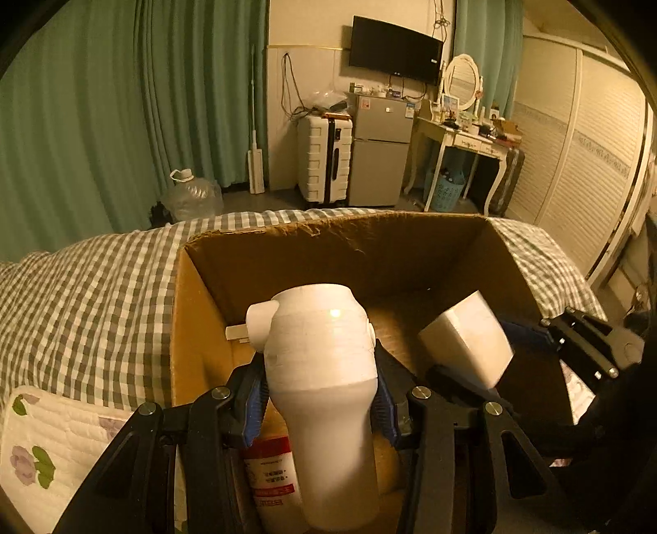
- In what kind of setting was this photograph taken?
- A bedroom
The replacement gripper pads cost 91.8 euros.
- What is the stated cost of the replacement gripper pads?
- The replacement gripper pads cost 91.8 euros.
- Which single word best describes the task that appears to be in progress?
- Packing
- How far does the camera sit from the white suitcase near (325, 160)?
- Approximately 141.1 cm.
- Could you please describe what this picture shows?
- A black gripper holds a white plastic bottle over an open cardboard box containing other items, with a furnished bedroom in the background.
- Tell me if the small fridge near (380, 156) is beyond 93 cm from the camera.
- yes
